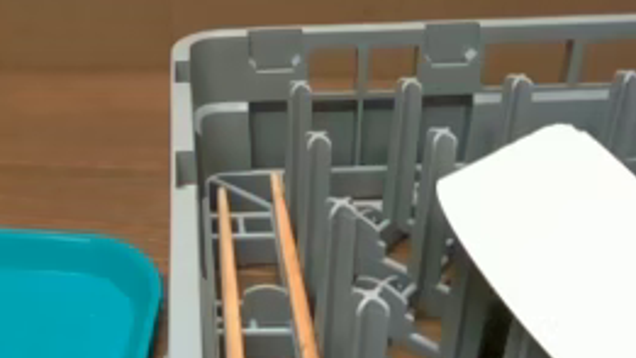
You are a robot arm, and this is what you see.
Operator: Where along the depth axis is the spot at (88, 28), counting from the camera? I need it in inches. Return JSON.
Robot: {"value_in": 23.8}
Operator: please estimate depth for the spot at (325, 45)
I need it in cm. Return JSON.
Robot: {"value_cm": 41.9}
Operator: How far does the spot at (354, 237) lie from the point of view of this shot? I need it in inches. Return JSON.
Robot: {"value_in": 11.5}
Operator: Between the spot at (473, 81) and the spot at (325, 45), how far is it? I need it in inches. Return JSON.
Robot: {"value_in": 3.3}
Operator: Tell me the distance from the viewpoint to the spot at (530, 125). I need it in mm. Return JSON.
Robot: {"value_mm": 453}
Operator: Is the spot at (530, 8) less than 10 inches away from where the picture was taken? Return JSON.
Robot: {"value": false}
